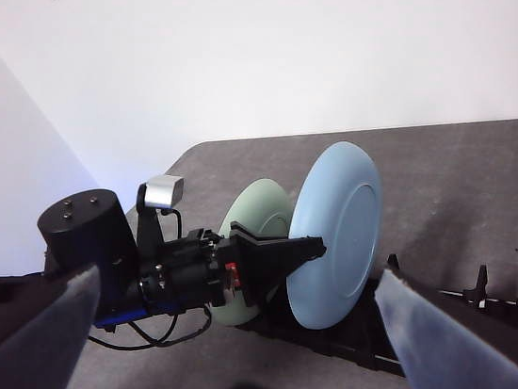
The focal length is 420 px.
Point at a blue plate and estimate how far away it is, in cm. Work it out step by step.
Position in the image: (338, 207)
Endpoints: (323, 327), (344, 142)
Size in the image = √((344 − 323)² + (327 − 142)²) = 186 px
Real size ≈ 19.1 cm
Depth = focal length × real size / size in the image = 420 × 19.1 / 186 = 43.1 cm
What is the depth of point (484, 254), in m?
0.548
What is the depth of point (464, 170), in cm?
68.0
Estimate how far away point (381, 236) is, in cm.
64.2
